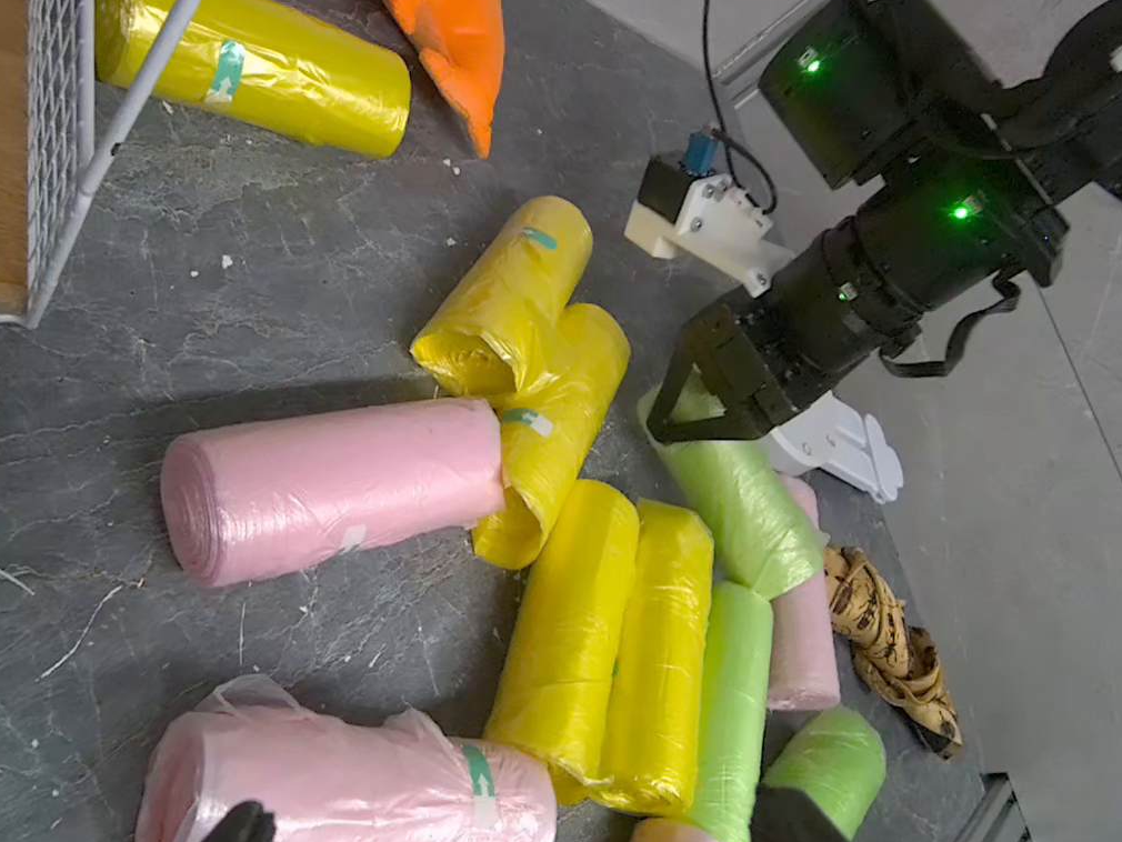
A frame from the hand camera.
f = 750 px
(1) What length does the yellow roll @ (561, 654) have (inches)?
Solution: 4.9 inches
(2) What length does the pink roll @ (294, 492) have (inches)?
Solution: 5.1 inches
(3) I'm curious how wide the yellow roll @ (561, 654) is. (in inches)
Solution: 1.8 inches
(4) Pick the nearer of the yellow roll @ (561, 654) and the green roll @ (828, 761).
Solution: The yellow roll
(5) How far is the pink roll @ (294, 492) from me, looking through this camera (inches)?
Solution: 10.0 inches
